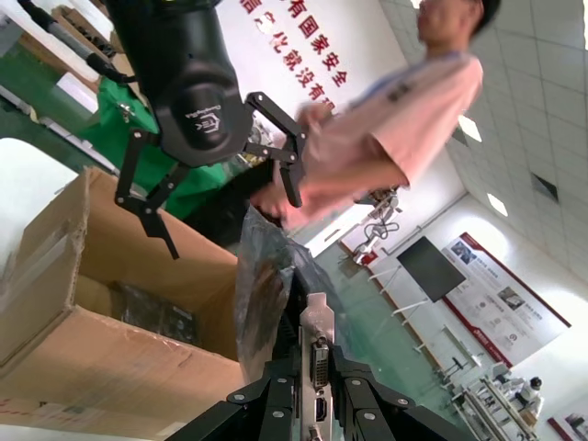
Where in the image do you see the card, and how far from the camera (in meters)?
(316,354), 0.150 meters

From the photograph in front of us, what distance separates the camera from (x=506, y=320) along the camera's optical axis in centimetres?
624.9

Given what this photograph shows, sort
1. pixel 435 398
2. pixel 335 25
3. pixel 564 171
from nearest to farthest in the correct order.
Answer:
pixel 564 171 < pixel 435 398 < pixel 335 25

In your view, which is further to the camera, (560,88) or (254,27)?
(254,27)

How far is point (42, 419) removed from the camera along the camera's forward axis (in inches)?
14.02

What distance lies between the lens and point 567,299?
6.092m

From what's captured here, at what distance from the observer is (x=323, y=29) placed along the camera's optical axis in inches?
221.93

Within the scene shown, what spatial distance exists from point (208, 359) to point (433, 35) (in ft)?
3.671

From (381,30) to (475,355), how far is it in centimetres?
567.4

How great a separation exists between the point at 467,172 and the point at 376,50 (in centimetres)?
300.6

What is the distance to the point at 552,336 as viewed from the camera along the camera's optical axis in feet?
19.393

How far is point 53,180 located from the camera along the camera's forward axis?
0.644 metres

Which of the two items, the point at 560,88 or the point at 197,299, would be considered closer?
the point at 197,299

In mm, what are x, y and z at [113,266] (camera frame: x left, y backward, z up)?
(279, -547, -67)

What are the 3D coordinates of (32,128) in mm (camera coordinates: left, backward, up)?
(1479, -2000, 532)

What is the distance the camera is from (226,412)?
10.3 cm

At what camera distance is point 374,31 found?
18.970 feet

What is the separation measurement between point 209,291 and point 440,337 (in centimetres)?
670.6
